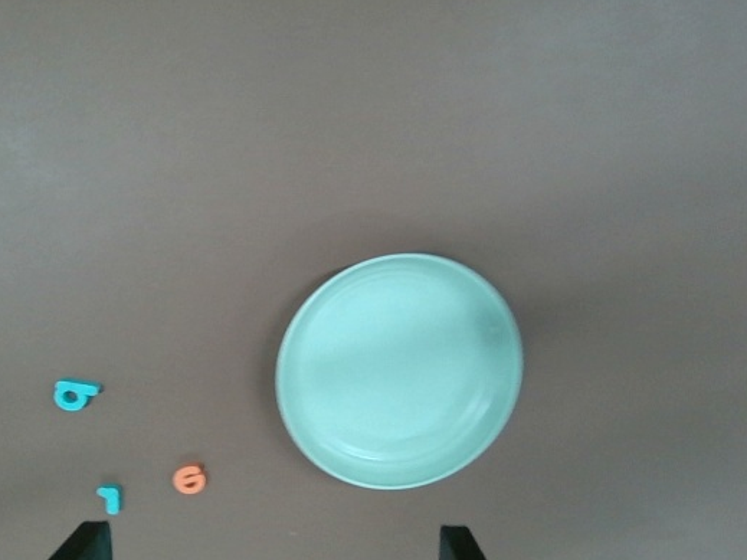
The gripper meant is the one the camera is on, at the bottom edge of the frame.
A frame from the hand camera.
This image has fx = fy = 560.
What's the lateral misalignment of the pale green plate near 400,370 relative to the jaws?
(A) left by 8 centimetres (B) right by 8 centimetres

B

How much further along its pointing direction must the tool tip go to reach the level of the pale green plate near 400,370?
(A) 30 centimetres (B) 46 centimetres

A

